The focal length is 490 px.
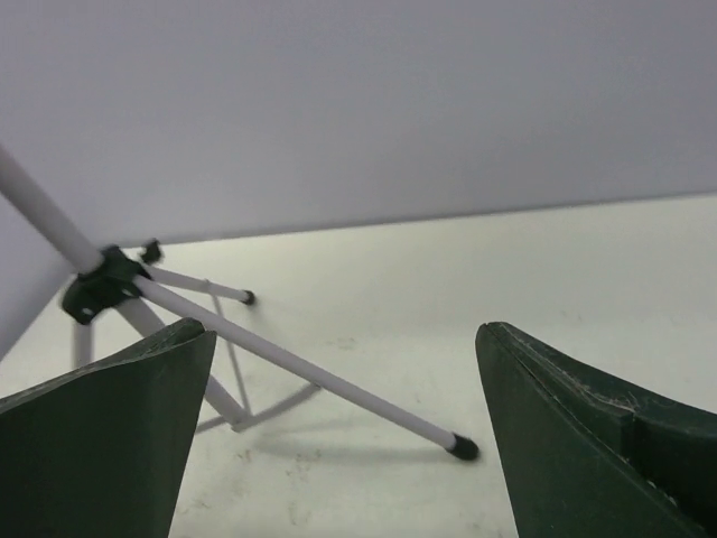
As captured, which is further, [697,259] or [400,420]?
[697,259]

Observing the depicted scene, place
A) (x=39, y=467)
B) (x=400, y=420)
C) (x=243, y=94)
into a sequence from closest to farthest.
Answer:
(x=39, y=467) < (x=400, y=420) < (x=243, y=94)

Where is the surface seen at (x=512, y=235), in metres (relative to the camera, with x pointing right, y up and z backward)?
(0.188, 0.040, -0.596)

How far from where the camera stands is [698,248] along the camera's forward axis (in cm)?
49.8

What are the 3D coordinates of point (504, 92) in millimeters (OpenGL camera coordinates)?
(156, 189, -519)

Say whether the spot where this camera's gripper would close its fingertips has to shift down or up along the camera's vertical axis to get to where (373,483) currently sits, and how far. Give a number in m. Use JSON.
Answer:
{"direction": "down", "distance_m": 0.174}

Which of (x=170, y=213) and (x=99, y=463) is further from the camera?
(x=170, y=213)

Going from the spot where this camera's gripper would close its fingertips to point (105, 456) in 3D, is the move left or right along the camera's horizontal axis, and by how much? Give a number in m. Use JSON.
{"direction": "left", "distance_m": 0.041}

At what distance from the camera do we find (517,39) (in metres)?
0.478

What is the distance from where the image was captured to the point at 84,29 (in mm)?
581

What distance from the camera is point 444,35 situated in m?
0.491

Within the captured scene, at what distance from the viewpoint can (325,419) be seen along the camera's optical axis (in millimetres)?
497

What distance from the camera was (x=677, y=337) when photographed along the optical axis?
0.440 metres

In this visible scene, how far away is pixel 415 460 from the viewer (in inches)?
17.20

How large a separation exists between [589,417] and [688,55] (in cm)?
51.2

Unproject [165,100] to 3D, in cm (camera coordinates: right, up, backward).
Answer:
(-25.4, 22.2, -63.3)

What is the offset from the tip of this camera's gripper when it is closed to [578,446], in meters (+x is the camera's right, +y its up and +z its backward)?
(0.043, -0.013, 0.064)

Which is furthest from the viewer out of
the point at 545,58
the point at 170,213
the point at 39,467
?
the point at 170,213

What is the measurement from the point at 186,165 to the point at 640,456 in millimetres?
728

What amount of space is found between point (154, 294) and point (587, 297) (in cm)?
41.1

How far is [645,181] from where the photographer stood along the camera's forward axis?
0.556 metres

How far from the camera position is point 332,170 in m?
0.653

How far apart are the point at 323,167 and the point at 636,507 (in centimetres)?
61.5

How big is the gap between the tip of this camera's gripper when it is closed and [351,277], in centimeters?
48.7

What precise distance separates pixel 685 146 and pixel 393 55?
12.78 inches

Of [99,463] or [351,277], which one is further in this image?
[351,277]

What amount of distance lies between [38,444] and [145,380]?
0.035m
